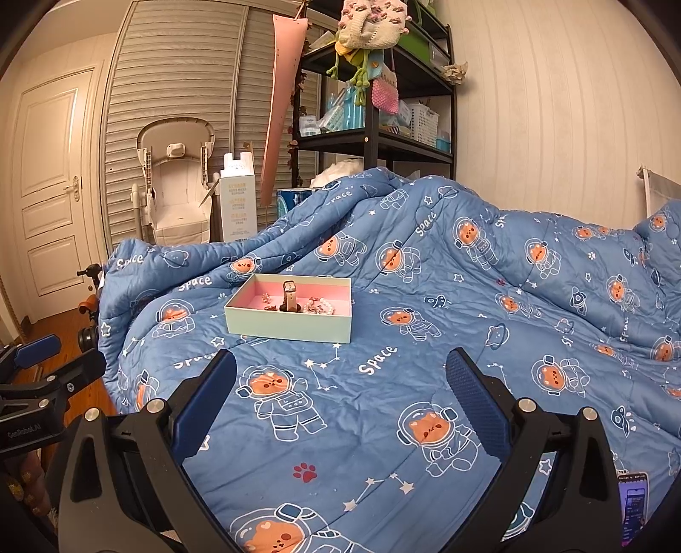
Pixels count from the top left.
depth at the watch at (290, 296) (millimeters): 448
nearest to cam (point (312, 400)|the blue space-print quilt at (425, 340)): point (312, 400)
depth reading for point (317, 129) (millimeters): 1069
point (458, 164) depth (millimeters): 1360
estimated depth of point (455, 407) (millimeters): 268
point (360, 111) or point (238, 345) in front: point (238, 345)
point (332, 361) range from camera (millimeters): 353
